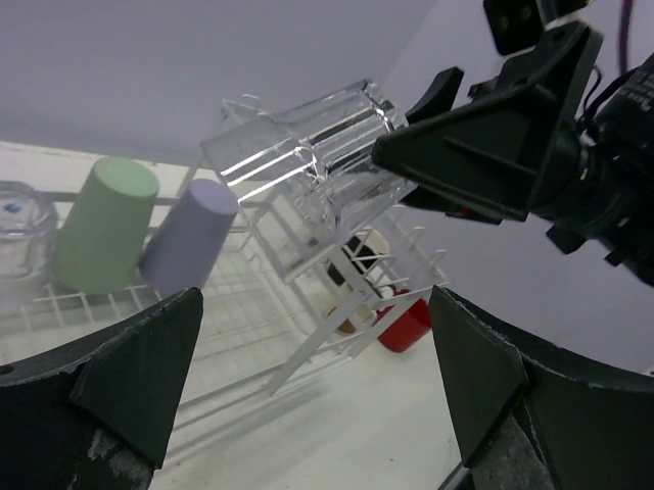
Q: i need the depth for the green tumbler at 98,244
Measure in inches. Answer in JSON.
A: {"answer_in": 15.2}
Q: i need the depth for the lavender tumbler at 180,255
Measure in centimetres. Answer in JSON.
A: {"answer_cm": 45.0}
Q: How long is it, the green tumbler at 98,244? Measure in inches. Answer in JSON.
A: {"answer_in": 5.7}
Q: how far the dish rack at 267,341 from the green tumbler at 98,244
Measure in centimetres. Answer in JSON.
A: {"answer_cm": 26.9}
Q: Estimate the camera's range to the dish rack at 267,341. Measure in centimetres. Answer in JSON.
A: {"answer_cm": 57.4}
